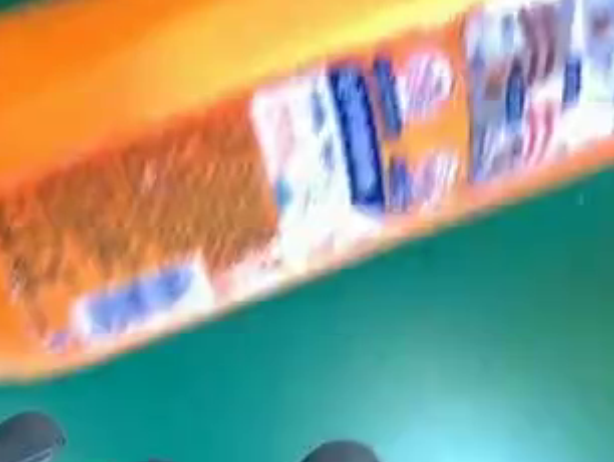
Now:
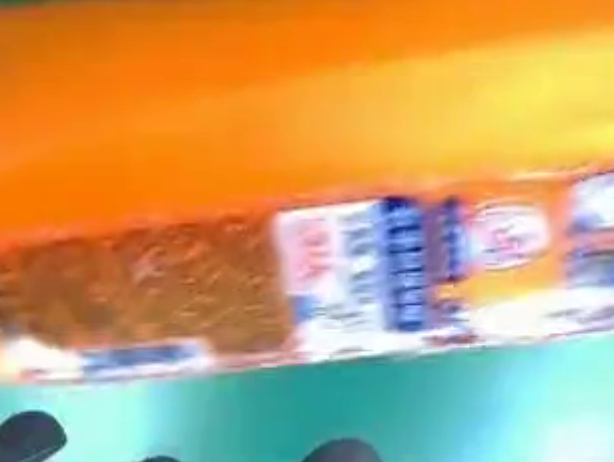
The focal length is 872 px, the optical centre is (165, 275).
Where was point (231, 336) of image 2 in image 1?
[225, 241]
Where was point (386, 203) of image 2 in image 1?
[334, 69]
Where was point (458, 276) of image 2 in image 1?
[399, 131]
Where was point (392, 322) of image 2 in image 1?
[356, 194]
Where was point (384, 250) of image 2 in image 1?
[339, 116]
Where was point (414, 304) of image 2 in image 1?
[370, 169]
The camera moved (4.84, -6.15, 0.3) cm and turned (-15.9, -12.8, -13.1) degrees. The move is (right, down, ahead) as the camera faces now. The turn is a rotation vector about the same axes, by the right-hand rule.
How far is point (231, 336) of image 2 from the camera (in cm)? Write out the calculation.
Match in image 1: (225, 241)
Lens distortion: small
Without the rotation = (225, 241) rotated by (15.9, 12.8, 13.1) degrees = (471, 24)
Parallax in y = 24 - 336 = -312 px
Pixels from centre = 24 - 275 = -251 px
Depth = (focal length × move down - pixels from centre × move ahead) / parallax = (872 × (-6.15) - (-251) × 0.3) / (-312) = (-5362.8 - (-75.3)) / (-312) = -5287.5 / (-312) = 16.9 cm
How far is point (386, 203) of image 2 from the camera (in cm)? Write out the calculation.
Match in image 1: (334, 69)
Lens distortion: small
Without the rotation = (334, 69) rotated by (15.9, 12.8, 13.1) degrees = (665, -161)
Parallax in y = -161 - 203 = -364 px
Pixels from centre = -161 - 275 = -436 px
Depth = (focal length × move down - pixels from centre × move ahead) / parallax = (872 × (-6.15) - (-436) × 0.3) / (-364) = (-5362.8 - (-130.8)) / (-364) = -5232 / (-364) = 14.4 cm
